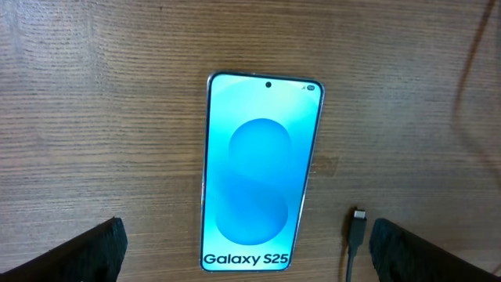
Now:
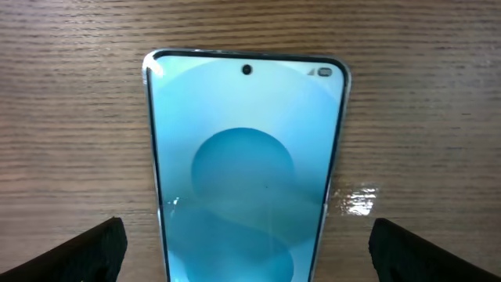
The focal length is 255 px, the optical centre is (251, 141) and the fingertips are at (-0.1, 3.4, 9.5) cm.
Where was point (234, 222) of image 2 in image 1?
[252, 181]
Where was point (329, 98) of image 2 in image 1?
[313, 103]
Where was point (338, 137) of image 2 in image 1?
[317, 127]
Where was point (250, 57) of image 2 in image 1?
[270, 77]
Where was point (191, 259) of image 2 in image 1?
[221, 207]
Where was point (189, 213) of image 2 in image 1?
[225, 173]
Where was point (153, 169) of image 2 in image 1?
[203, 145]
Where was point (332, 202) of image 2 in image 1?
[312, 169]
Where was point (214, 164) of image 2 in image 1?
[243, 142]
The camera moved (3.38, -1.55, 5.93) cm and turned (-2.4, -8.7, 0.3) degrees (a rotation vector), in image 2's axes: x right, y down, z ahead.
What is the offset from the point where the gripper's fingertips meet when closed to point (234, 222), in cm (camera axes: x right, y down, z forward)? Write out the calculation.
In image 1: (252, 181)
Lens distortion: small
Without the rotation = (252, 181) rotated by (2.4, 8.7, -0.3) degrees = (291, 170)
Disparity in x = 291 - 234 = 57 px
Pixels from centre = 291 - 251 = 40 px
Depth = (focal length * move right - pixels from centre * move ahead) / disparity = (255 * 3.38 - 40 * 5.93) / 57 = (861.9 - 237.2) / 57 = 624.7 / 57 = 11.0 cm
Right of the camera = (x - centre x) * depth / focal length = (234 - 251) * 11.0 / 255 = -0.7 cm
Down from the camera = (y - centre y) * depth / focal length = (222 - 141) * 11.0 / 255 = 3.5 cm
Offset = (right, down, depth) - fingertips = (-0.7, 3.5, 11.0) - (-0.1, 3.4, 9.5) = (-0.6, 0.1, 1.5) cm
Between the fingers? maybe
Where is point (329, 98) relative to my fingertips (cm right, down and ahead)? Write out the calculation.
In image 1: (313, 103)
Lens distortion: small
Without the rotation = (313, 103) rotated by (2.4, 8.7, -0.3) degrees = (356, 89)
Disparity in x = 356 - 329 = 27 px
Pixels from centre = 356 - 251 = 105 px
Depth = (focal length * move right - pixels from centre * move ahead) / disparity = (255 * 3.38 - 105 * 5.93) / 27 = (861.9 - 622.65) / 27 = 239.25 / 27 = 8.9 cm
Right of the camera = (x - centre x) * depth / focal length = (329 - 251) * 8.9 / 255 = 2.7 cm
Down from the camera = (y - centre y) * depth / focal length = (98 - 141) * 8.9 / 255 = -1.5 cm
Offset = (right, down, depth) - fingertips = (2.7, -1.5, 8.9) - (-0.1, 3.4, 9.5) = (2.8, -4.9, -0.6) cm
Between the fingers? no
